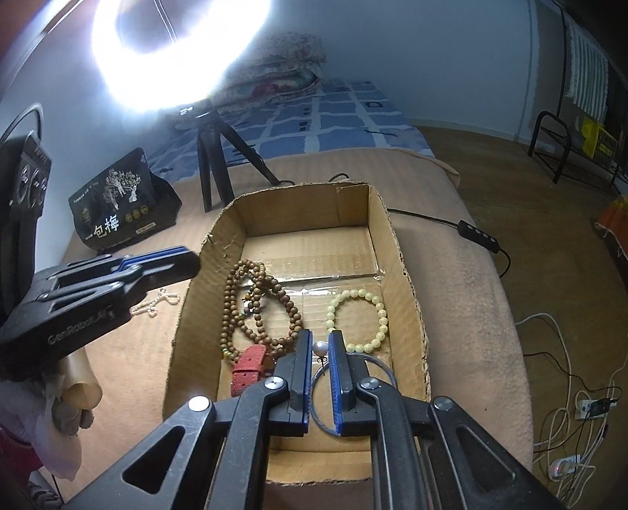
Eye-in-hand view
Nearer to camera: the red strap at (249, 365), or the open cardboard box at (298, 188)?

red strap

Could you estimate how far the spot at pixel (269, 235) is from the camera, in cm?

29.7

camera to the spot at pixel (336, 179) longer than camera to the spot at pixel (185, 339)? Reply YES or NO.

YES.

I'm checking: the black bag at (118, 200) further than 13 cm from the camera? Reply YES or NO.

YES.

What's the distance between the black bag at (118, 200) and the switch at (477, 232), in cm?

56.7

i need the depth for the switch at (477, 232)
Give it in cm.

26.2

